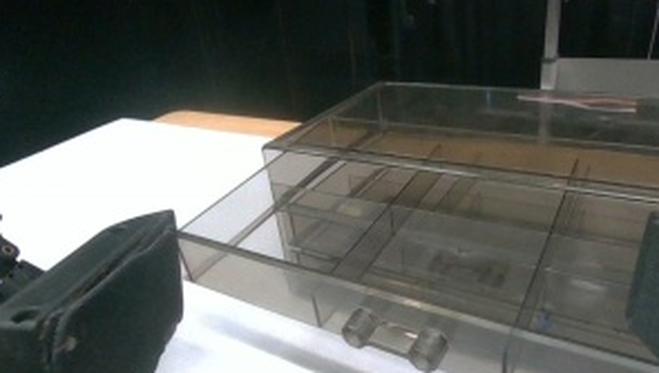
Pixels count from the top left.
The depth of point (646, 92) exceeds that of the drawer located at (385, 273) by 1219 mm.
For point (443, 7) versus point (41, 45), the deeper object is point (443, 7).
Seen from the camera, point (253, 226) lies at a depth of 250 mm.
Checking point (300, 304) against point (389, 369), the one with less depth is point (300, 304).
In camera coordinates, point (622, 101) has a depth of 266 mm.
